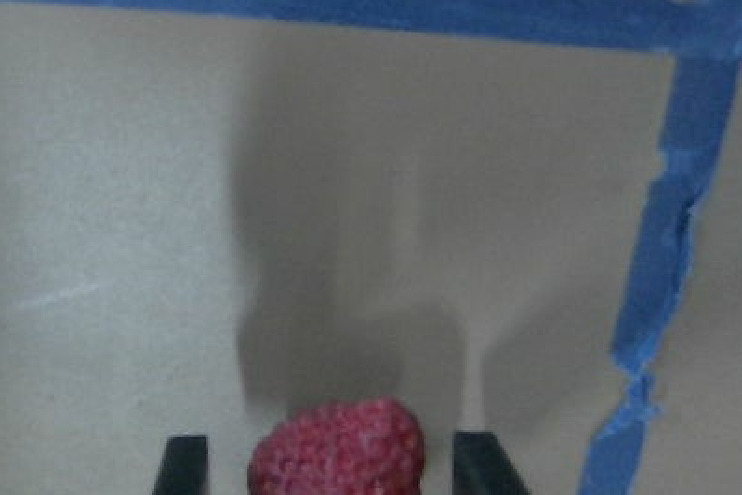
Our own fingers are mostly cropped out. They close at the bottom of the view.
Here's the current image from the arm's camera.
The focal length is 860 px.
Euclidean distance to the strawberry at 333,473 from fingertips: 1.6 centimeters.
